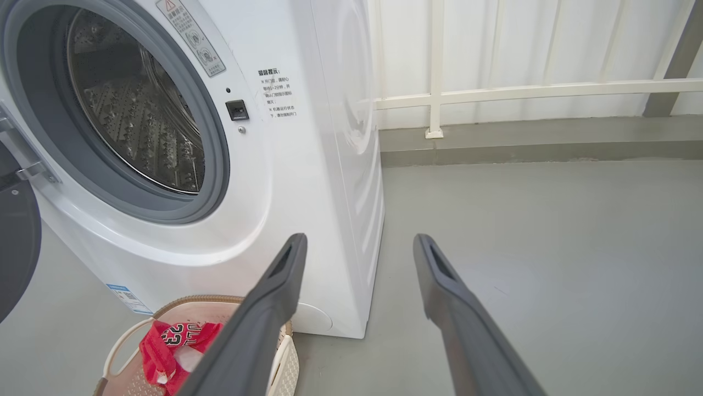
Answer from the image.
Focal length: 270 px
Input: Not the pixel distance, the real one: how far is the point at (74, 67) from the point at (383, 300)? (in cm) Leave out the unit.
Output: 72.2
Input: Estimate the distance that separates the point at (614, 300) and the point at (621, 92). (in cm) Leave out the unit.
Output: 88.4
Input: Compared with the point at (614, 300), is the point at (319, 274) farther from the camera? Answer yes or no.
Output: no
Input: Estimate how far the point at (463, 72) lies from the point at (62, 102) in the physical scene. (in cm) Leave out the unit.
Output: 118.8
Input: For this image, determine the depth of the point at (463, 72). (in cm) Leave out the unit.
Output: 105.8
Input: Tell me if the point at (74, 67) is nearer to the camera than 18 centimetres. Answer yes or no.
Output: no
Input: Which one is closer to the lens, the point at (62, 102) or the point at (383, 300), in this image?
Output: point at (62, 102)
